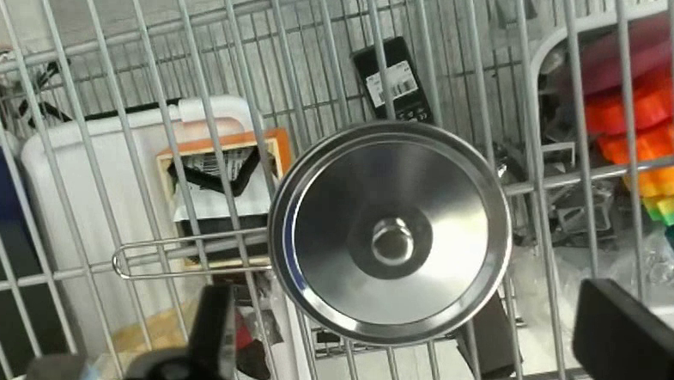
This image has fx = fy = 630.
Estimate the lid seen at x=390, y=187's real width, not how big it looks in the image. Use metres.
0.108 m
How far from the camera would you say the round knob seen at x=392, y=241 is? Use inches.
11.1 in
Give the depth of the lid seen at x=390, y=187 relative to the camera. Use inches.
10.9 in
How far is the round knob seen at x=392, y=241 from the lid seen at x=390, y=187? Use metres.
0.024 m
